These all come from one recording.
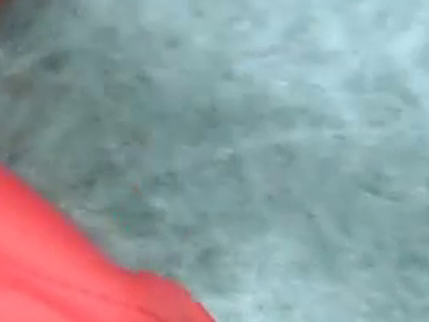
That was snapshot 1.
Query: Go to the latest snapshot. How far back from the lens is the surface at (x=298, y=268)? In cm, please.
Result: 18.3 centimeters
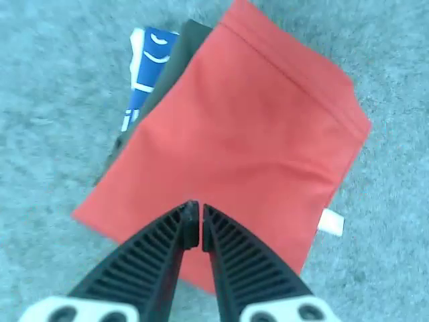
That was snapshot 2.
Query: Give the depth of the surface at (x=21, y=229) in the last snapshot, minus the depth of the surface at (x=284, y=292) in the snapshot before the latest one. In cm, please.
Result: 7.8 centimeters
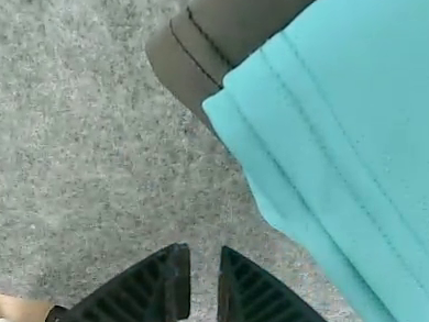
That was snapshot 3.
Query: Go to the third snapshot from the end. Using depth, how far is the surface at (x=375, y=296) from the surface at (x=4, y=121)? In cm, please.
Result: 10.2 centimeters
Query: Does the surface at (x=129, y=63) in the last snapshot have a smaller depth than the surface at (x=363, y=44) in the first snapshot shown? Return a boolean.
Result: False
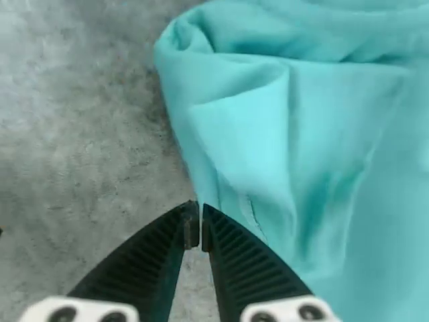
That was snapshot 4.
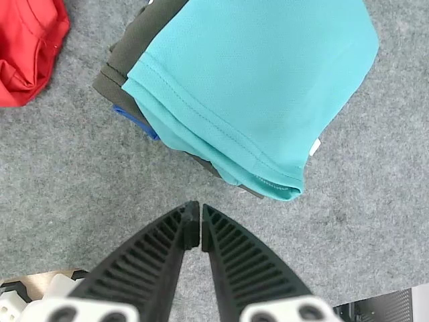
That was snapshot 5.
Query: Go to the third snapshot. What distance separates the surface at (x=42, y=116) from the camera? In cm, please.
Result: 21.0 centimeters
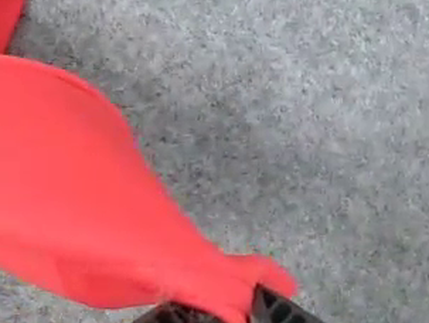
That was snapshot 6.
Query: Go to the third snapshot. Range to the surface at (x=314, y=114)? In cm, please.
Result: 12.0 centimeters
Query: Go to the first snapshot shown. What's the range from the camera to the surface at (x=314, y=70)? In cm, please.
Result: 16.9 centimeters
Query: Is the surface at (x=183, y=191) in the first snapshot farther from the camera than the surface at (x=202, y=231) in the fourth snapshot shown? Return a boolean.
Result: True
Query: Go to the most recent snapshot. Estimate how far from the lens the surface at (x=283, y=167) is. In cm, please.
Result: 31.8 centimeters
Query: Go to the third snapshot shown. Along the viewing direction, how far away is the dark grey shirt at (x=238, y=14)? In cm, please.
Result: 13.0 centimeters
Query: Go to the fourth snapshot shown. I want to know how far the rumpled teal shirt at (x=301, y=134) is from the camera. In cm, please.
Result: 14.2 centimeters
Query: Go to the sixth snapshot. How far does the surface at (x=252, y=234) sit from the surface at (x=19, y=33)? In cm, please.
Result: 13.9 centimeters
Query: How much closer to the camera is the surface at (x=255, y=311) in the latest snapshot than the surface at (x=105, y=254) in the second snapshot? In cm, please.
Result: 14.9 centimeters
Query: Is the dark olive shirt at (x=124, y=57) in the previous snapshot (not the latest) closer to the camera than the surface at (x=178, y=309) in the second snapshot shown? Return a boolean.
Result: True
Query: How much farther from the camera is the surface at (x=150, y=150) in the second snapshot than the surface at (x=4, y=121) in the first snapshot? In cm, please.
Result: 3.3 centimeters
